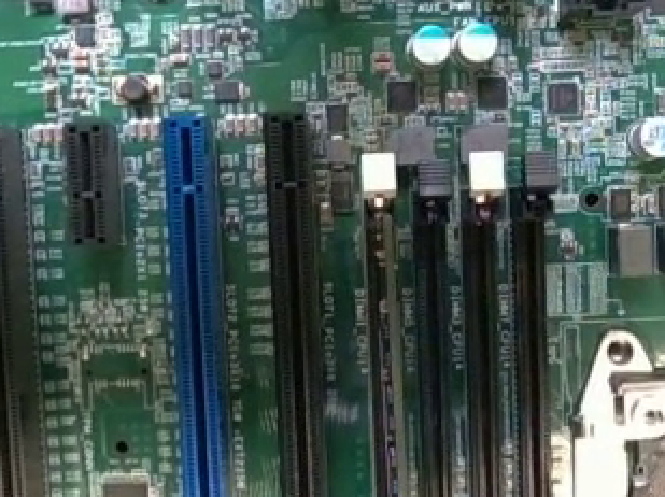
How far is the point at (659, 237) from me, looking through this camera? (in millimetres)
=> 176 mm.
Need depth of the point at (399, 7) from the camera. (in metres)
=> 0.176 m.
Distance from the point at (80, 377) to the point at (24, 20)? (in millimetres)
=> 77 mm.
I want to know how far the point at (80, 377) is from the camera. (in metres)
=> 0.184 m.
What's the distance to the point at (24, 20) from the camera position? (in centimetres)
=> 17.8 cm.
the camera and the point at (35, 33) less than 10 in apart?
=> Yes.
